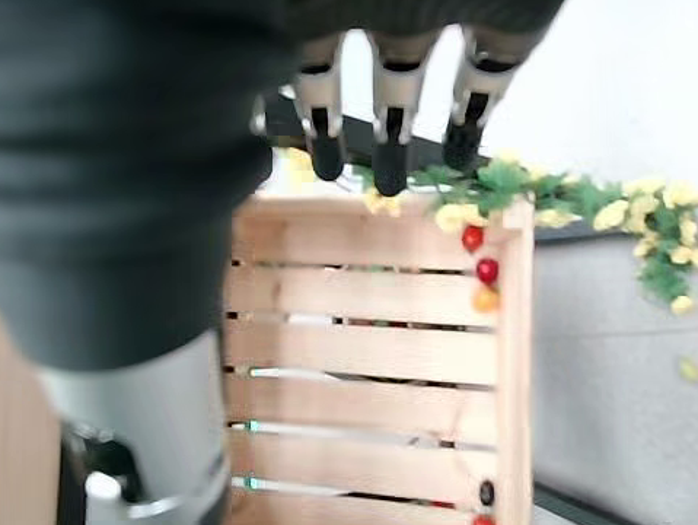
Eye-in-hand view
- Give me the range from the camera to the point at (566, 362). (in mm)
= 838
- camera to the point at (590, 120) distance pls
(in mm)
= 886
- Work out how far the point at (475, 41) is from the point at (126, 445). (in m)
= 0.110
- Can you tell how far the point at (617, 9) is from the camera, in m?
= 0.889
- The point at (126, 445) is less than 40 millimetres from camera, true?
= No
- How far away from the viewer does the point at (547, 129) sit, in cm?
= 95.1
